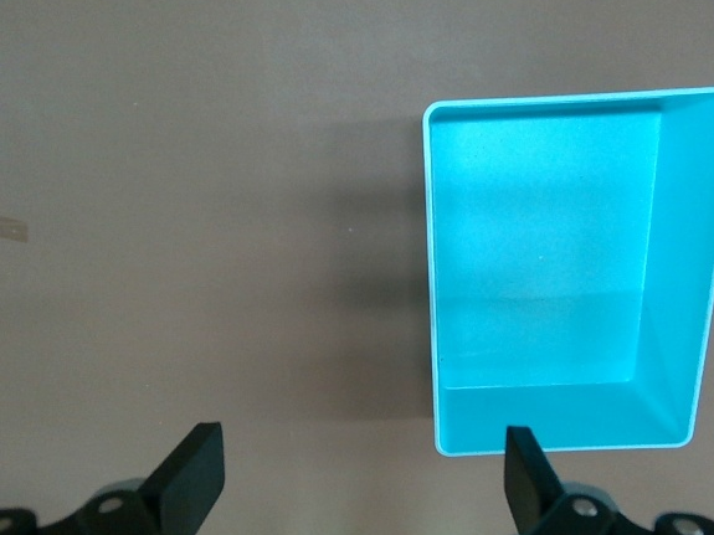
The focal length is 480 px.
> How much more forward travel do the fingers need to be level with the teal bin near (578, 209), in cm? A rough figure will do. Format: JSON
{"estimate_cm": 33}
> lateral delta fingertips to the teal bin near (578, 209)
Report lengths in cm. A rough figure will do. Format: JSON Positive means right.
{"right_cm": 19}
